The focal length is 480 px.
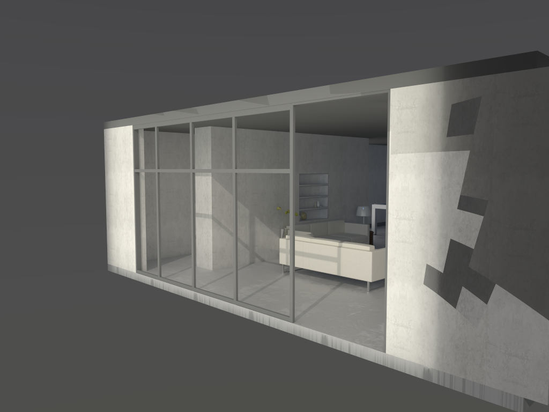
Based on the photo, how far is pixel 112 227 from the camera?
8.70 metres

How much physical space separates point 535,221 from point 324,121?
4.23 m

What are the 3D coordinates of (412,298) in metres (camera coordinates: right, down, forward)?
(1.25, 0.84, 4.33)

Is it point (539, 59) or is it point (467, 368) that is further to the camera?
point (467, 368)

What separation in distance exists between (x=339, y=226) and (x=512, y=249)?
22.0 feet

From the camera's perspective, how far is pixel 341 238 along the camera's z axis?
956cm

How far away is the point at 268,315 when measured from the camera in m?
5.75

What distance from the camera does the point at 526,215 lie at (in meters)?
3.60

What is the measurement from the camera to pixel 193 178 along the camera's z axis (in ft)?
22.3

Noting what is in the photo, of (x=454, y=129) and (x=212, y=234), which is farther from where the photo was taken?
(x=212, y=234)

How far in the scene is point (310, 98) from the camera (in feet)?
16.7

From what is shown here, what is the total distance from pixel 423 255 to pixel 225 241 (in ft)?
15.8

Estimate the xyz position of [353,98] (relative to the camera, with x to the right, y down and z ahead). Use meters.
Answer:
(0.83, -1.12, 5.00)

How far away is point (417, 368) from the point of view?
4.34m

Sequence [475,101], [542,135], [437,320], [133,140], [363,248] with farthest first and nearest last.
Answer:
[133,140], [363,248], [437,320], [475,101], [542,135]

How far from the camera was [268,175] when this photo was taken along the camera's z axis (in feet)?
30.0

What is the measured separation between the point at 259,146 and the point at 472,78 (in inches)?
214

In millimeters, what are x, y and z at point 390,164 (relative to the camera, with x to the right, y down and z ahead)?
(1075, -382, 4425)

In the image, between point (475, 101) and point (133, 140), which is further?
point (133, 140)

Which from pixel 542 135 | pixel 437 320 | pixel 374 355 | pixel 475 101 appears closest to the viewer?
pixel 542 135

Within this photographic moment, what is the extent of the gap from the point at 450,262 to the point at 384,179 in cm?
1103

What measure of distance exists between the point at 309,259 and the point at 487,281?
3.98 metres

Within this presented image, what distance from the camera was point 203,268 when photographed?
27.9 feet
